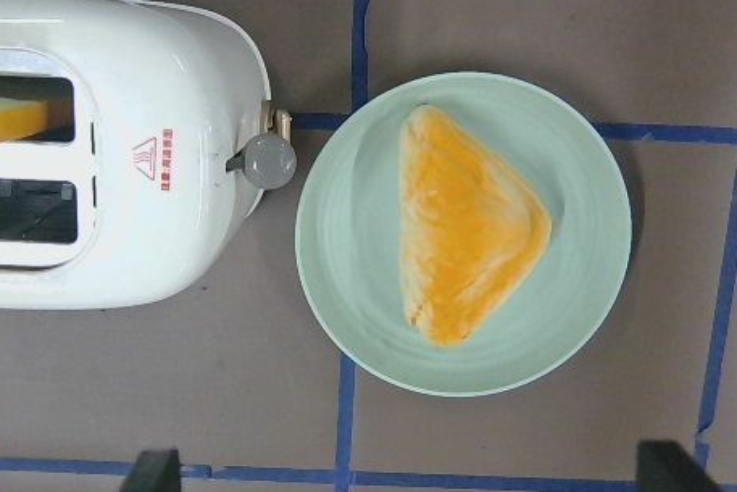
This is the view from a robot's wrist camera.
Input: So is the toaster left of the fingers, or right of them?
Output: left
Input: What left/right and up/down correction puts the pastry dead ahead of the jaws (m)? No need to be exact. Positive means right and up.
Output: [0.06, 0.01]
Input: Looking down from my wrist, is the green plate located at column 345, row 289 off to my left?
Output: yes
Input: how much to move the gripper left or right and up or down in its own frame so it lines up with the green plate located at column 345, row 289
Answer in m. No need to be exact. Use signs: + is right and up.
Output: [-0.01, -0.04]
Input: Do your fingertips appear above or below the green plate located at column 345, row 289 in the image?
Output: below
